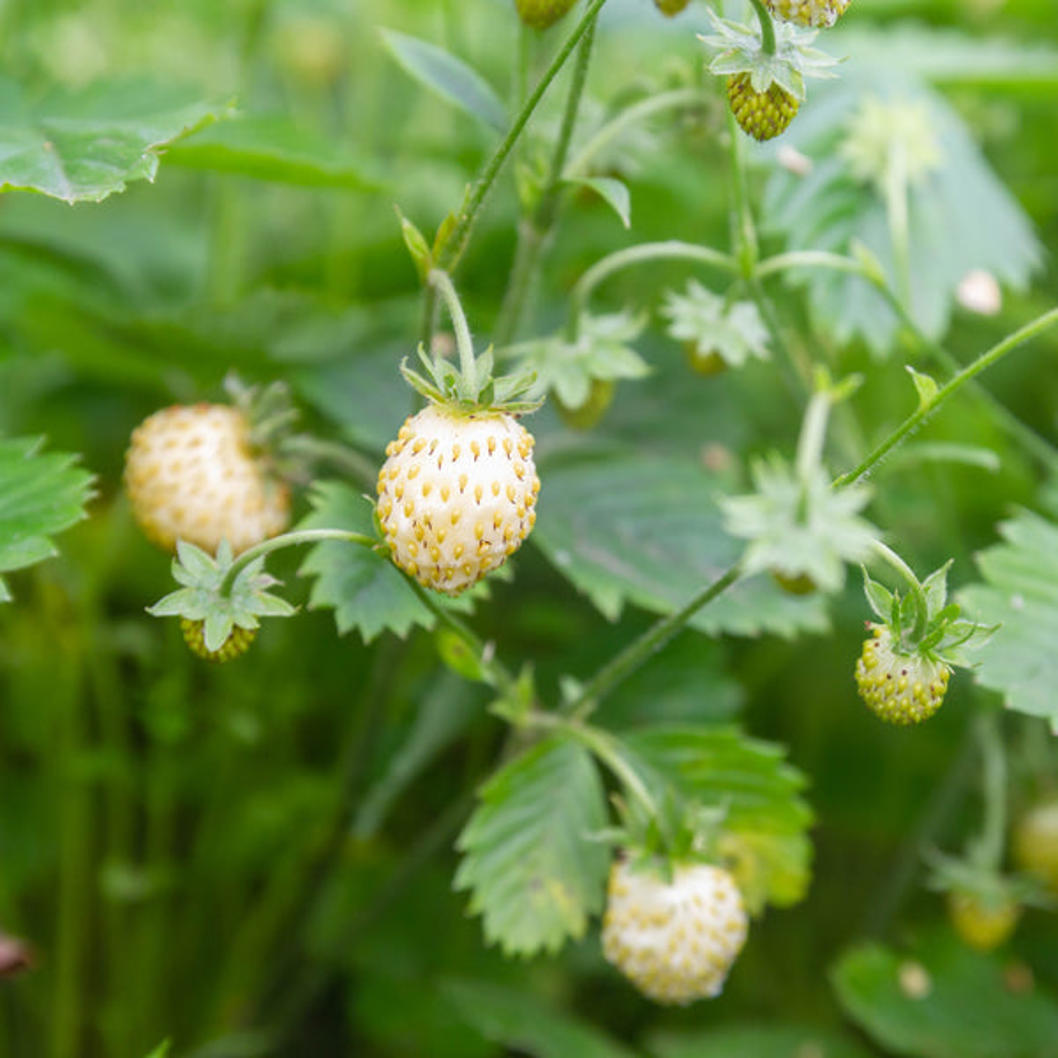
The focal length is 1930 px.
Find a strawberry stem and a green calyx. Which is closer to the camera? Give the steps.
Strawberry stem: at (632, 261), depth ≈ 18.4 cm
Green calyx: at (219, 598), depth ≈ 15.9 cm
Depths: 15.9 < 18.4
Closer: green calyx
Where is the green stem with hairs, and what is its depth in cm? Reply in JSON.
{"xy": [646, 646], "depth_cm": 17.1}
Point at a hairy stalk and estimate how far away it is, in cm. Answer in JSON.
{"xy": [545, 205], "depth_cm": 17.8}
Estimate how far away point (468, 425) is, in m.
0.156
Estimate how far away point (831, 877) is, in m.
0.263
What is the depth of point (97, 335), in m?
0.232
